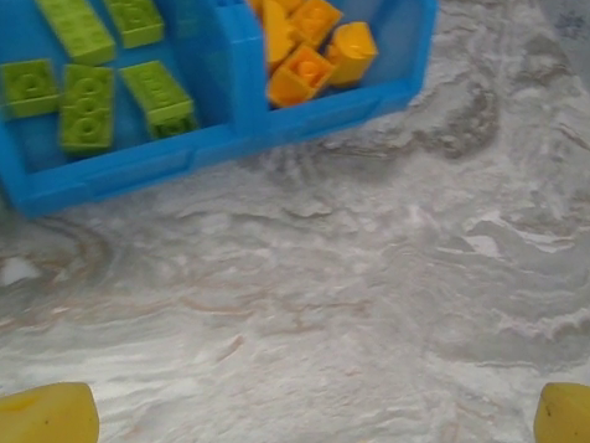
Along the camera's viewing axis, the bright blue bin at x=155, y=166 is 12.6 inches out.
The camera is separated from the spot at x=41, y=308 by 12.4 inches.
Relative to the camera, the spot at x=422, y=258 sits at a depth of 15.9 inches.
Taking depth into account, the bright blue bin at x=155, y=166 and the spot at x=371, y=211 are 7.0 inches apart.
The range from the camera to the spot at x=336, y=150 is 16.4 inches.
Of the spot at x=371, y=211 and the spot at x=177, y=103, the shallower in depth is the spot at x=177, y=103.
